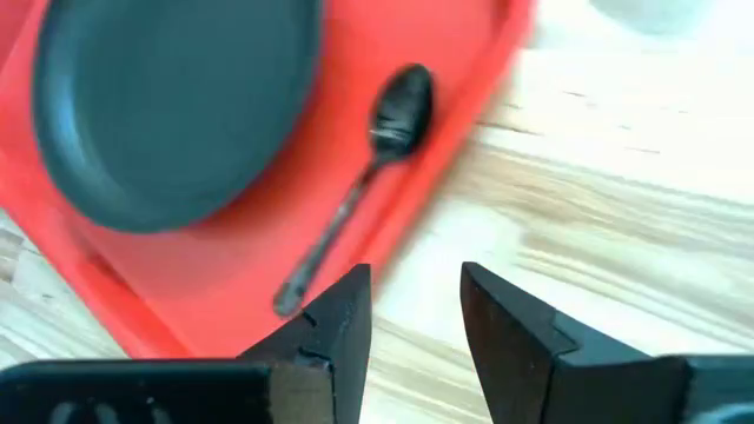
alignment move for the plate near 165,106?
Answer:
0.174 m to the left and 0.029 m up
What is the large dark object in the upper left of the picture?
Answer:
It is a dark plate.
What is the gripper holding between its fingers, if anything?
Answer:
The gripper is not holding anything between its fingers.
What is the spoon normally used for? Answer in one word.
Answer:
Eating
